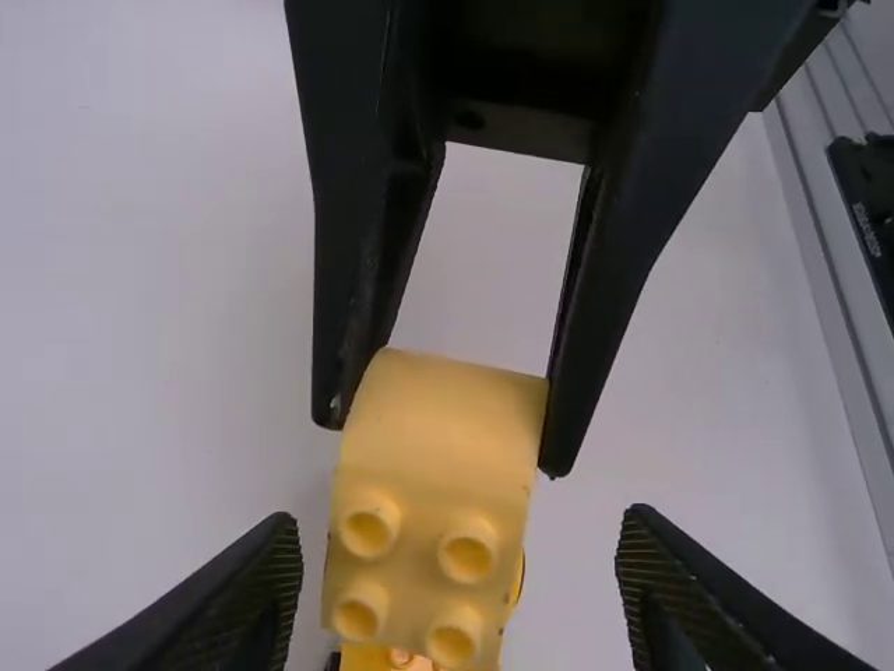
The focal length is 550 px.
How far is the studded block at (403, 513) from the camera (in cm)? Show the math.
True span ≈ 3.0 cm
Edge pixels: (332, 504), (524, 530)
Span in pixels = √((524 − 332)² + (530 − 504)²) = 194 px
Depth = focal length × true span ÷ span in pixels = 550 × 3.0 ÷ 194 = 8.5 cm
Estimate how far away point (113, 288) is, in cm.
23.1
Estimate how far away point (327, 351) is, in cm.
8.2
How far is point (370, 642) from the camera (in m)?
0.086
